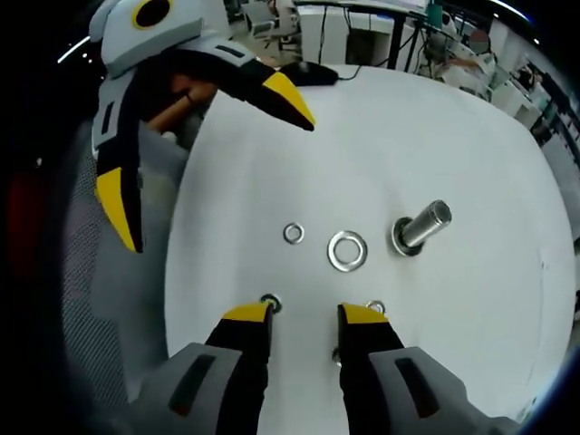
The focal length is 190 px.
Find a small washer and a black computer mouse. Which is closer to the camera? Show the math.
Small washer: pixel (341, 236), depth ~ 16.7 cm
Black computer mouse: pixel (303, 72), depth ~ 25.1 cm
Comparison: 16.7 < 25.1
Closer to the camera: small washer
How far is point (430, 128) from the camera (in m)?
0.22
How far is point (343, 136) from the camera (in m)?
0.21
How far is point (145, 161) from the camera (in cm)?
18.3
